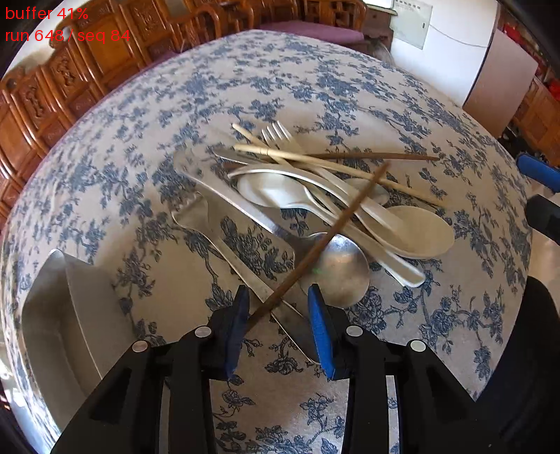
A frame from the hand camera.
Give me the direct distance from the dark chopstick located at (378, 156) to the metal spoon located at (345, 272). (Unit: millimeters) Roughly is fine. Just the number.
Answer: 117
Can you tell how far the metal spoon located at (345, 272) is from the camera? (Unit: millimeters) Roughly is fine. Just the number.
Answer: 129
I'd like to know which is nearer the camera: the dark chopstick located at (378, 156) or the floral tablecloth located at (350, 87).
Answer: dark chopstick
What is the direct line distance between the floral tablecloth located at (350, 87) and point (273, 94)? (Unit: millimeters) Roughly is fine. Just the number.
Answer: 106
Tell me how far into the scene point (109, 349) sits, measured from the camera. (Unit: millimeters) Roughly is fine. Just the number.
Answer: 93
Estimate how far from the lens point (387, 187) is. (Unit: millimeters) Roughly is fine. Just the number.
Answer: 157
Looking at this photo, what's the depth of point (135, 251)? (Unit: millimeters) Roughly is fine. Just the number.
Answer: 150
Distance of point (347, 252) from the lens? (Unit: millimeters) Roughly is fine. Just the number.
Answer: 131
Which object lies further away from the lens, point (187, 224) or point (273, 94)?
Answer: point (273, 94)
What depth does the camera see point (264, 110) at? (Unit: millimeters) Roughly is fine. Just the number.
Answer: 207
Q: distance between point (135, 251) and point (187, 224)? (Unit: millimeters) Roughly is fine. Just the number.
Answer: 55
